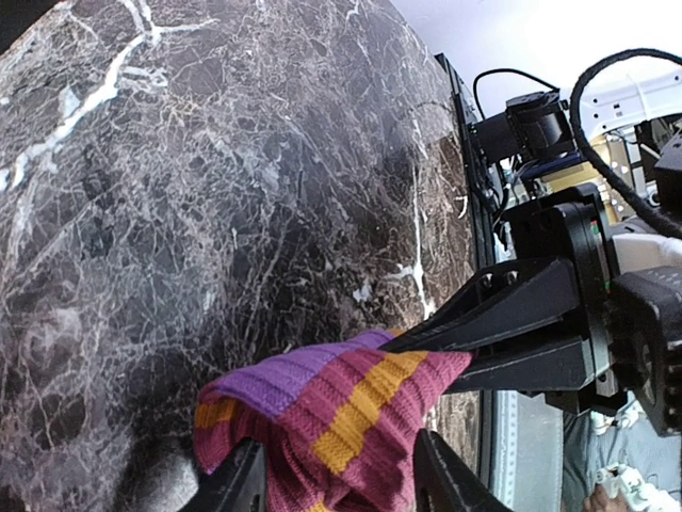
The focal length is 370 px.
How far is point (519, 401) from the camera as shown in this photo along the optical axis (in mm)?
377

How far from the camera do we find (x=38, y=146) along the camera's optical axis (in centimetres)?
8.8

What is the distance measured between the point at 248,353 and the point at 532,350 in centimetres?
10.6

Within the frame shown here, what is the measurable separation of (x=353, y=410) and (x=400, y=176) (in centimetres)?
21.0

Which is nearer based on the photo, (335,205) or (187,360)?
(187,360)

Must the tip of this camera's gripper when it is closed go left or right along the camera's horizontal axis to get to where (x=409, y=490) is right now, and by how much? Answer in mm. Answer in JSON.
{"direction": "right", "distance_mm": 20}

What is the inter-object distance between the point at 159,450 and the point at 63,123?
11.3cm

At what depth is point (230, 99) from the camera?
0.159 m

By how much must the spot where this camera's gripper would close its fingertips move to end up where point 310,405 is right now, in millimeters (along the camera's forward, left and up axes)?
(1, 8, 14)

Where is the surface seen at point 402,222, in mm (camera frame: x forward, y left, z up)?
(254, -49, 25)

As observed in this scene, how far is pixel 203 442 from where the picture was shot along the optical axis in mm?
102

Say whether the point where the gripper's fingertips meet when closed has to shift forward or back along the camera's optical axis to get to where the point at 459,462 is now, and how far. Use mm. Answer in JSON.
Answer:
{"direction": "back", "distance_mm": 21}

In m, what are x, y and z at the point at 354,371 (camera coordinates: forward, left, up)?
(0.105, -0.007, -0.034)

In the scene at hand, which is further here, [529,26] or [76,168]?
[529,26]

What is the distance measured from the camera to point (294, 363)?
0.107 m

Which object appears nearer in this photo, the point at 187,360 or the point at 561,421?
the point at 187,360

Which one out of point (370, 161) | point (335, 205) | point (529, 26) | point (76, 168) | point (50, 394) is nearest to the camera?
point (50, 394)

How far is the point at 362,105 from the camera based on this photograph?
25.8 centimetres

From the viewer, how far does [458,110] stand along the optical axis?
488mm

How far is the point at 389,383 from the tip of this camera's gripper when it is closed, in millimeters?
25

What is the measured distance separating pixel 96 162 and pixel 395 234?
0.186 metres

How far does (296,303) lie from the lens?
0.160 m

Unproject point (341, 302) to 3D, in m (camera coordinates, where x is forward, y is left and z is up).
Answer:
(0.183, -0.005, -0.023)

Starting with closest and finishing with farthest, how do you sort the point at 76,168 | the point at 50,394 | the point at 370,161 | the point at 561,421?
the point at 50,394, the point at 76,168, the point at 370,161, the point at 561,421

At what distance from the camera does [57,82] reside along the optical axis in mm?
95

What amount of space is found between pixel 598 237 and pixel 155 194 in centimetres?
17.0

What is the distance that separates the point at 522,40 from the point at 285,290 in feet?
2.171
